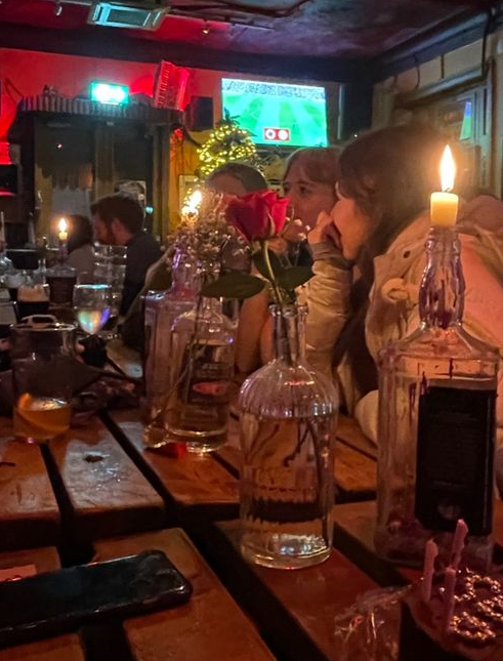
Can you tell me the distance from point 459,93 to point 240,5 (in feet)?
2.47

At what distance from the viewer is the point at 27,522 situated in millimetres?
725

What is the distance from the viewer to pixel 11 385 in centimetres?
112

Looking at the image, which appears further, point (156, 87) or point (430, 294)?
point (156, 87)

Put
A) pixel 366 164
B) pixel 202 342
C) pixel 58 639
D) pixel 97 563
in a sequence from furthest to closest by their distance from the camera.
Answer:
pixel 366 164
pixel 202 342
pixel 97 563
pixel 58 639

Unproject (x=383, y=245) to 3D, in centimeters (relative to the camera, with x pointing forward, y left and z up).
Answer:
(130, -24, 16)

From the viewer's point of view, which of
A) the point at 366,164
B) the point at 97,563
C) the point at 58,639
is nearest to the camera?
the point at 58,639

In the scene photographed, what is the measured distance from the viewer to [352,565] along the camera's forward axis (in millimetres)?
673

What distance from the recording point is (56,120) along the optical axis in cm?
97

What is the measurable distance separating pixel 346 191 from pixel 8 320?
2.17 ft

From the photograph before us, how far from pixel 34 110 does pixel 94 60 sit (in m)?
0.16

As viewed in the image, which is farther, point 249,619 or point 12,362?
point 12,362

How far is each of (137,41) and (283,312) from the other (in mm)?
613

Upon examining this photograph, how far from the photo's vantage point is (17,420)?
1.02m

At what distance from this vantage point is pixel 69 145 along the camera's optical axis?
0.97 m

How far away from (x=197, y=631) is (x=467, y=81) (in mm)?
1568

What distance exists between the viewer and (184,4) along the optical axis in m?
1.19

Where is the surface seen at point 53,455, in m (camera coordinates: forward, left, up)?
(0.95, 0.26, -0.16)

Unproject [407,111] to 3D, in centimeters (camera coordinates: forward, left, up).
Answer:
(128, -29, 40)

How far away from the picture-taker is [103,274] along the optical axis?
1072 mm

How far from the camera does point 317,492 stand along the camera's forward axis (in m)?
0.67

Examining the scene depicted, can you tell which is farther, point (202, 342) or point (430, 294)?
point (202, 342)

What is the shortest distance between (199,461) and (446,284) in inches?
17.1
